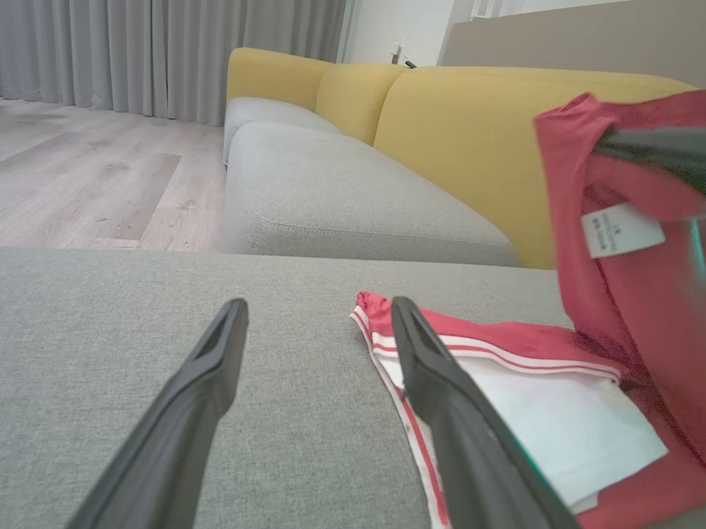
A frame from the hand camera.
Operator: does the camera sit more than 60 cm from pixel (521, 203)
A. Yes
B. No
Robot: A
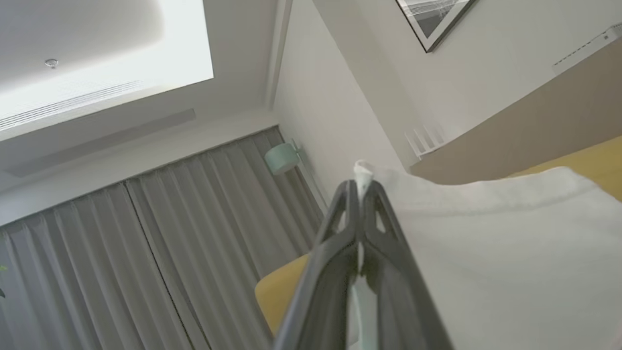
Operator: does the camera sit more than 300 cm from pixel (539, 57)
A. Yes
B. No
Robot: B
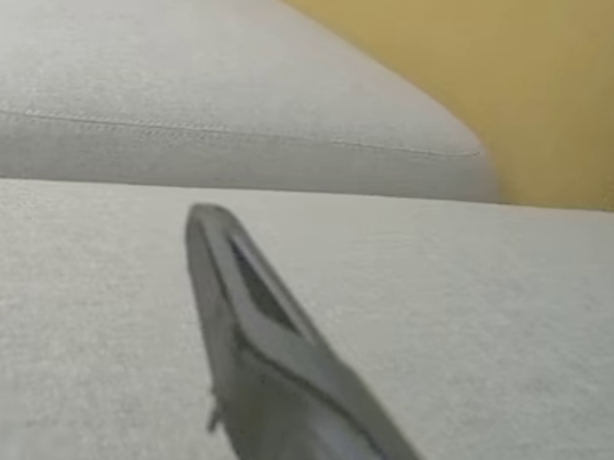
Operator: does the camera sit more than 55 cm from pixel (21, 317)
A. Yes
B. No
Robot: B
